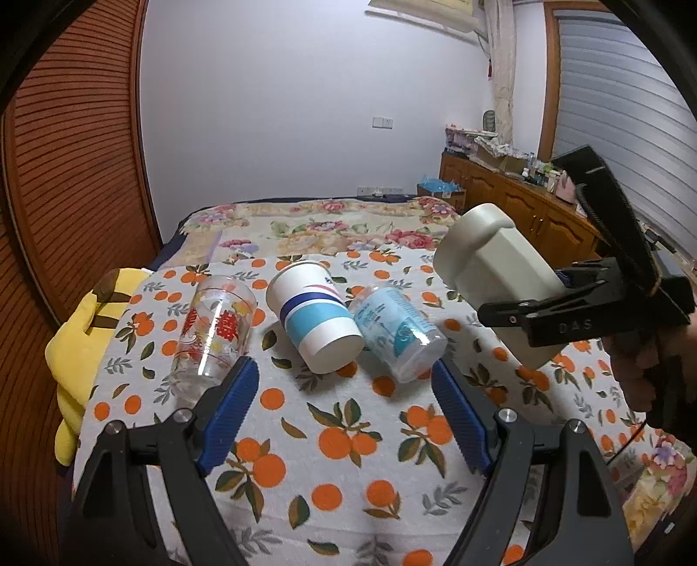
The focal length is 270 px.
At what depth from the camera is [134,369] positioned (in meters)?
0.20

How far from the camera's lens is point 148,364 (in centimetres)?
20.8

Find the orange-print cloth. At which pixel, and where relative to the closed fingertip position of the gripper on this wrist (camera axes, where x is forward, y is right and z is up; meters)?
(349,440), offset (0.049, 0.002, -0.079)

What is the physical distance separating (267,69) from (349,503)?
2173mm

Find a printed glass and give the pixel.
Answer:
(214, 331)

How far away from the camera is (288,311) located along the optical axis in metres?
0.22

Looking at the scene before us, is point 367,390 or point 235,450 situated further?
point 367,390

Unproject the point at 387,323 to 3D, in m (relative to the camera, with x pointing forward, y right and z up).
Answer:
(0.216, 0.033, -0.028)

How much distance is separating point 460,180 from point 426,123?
0.57 m

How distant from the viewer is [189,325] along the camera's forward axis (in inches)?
7.37

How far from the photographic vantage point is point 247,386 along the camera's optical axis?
101 millimetres

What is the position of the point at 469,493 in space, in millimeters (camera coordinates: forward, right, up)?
(140, 91, -152)

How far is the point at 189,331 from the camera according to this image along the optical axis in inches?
7.19

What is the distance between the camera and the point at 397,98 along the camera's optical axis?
1.70m

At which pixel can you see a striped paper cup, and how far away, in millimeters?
(316, 316), 209 millimeters

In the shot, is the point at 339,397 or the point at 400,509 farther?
the point at 339,397

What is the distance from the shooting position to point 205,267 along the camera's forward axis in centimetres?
34.7

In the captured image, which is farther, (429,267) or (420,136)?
(420,136)

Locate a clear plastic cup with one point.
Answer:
(399, 333)

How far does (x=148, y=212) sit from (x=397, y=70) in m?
1.97

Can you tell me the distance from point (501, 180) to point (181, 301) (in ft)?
6.09
